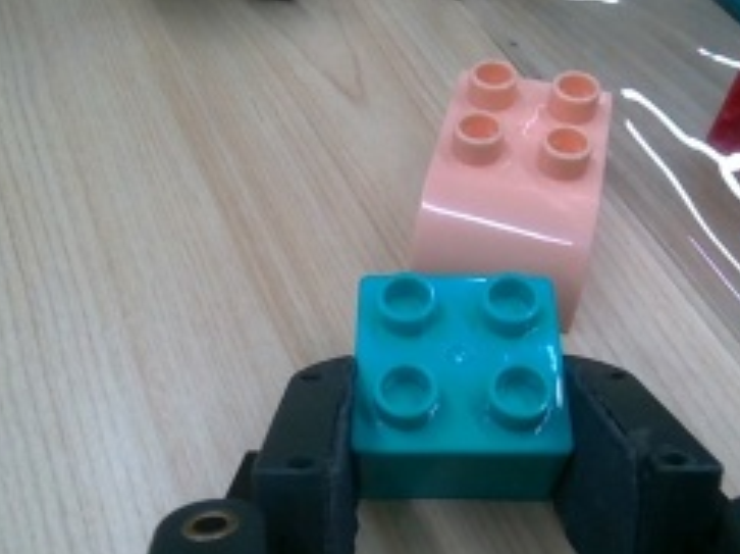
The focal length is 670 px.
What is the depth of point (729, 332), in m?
0.125
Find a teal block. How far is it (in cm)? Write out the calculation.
Pixel: (460, 384)
Opposite edges: (356, 385), (564, 385)
Apparent size = 564 - 356 = 208 px
Physical size ≈ 2.6 cm
Depth = focal length · physical size / apparent size = 670 · 2.6 / 208 = 8.4 cm
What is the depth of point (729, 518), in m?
0.066
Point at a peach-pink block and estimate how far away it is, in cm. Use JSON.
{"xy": [512, 182], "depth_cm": 11.8}
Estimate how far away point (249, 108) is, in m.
0.159
